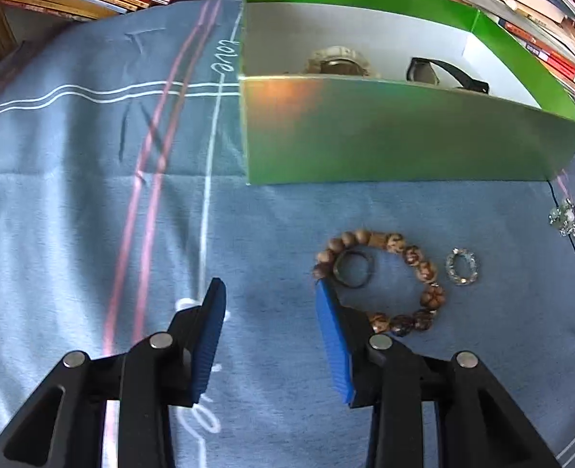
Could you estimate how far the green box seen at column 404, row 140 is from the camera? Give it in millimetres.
Looks like 142 millimetres.
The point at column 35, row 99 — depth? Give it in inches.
Its depth is about 8.1 inches.
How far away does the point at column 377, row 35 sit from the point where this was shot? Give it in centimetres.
26.0 centimetres or so.
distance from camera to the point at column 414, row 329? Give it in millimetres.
The point at column 414, row 329 sits about 133 millimetres away.
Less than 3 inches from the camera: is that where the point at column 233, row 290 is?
no
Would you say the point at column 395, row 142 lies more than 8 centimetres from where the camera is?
yes
